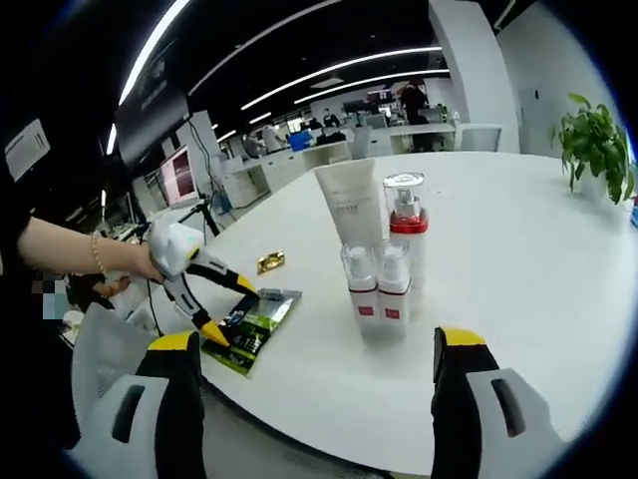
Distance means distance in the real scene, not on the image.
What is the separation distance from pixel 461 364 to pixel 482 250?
0.31 m

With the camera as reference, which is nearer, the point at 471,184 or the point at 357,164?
the point at 357,164

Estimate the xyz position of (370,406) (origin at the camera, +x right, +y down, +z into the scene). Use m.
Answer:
(0.054, 0.165, 0.156)

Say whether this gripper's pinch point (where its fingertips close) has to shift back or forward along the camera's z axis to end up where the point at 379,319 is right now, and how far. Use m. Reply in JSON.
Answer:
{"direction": "forward", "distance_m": 0.079}

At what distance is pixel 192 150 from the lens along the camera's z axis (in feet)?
12.52

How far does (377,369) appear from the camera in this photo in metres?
0.19

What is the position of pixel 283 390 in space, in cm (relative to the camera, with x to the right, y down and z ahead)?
(-3.7, 17.3, 19.6)

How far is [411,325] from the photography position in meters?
0.23

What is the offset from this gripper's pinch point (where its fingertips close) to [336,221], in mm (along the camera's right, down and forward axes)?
(10, -75, 95)

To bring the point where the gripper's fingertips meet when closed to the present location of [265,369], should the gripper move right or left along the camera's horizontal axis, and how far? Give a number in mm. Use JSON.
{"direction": "left", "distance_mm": 75}

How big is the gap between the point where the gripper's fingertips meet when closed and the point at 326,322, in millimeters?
155

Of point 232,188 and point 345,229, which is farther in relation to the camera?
point 232,188

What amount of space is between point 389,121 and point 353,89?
6.168ft

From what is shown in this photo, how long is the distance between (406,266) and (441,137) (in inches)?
135.73

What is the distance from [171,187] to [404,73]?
608.6cm

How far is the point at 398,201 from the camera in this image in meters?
0.18

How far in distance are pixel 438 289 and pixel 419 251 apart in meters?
0.11

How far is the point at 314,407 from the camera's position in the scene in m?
0.17

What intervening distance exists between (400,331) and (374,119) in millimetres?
4313

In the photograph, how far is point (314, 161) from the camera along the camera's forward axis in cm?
280.2

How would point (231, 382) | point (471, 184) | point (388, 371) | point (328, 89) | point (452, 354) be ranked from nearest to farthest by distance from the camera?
point (452, 354)
point (388, 371)
point (231, 382)
point (471, 184)
point (328, 89)

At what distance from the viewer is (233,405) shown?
0.630 feet

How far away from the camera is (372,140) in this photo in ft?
6.95

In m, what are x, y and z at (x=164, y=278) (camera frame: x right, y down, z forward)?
(-0.224, 0.058, 0.251)

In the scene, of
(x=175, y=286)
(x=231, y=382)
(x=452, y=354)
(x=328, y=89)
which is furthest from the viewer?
(x=328, y=89)

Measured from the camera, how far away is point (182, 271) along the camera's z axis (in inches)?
10.85

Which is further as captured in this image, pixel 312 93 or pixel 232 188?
pixel 312 93
